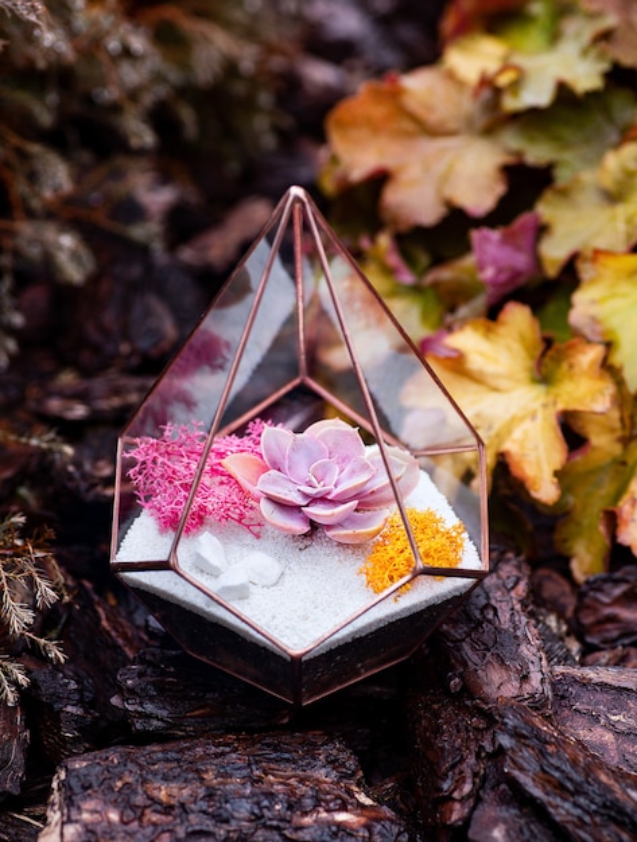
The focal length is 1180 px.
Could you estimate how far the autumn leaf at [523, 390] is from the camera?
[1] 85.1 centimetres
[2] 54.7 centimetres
2
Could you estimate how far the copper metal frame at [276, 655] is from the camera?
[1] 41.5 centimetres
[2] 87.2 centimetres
1
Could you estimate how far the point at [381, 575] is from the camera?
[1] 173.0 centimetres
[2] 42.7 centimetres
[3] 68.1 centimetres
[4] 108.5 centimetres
2
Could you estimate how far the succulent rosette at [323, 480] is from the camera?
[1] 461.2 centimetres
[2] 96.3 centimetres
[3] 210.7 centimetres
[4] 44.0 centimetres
4
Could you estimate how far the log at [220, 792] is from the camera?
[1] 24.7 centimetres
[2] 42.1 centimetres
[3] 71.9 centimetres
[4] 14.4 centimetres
2
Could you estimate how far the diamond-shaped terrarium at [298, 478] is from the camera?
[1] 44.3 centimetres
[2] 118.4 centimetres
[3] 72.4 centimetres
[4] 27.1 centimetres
1
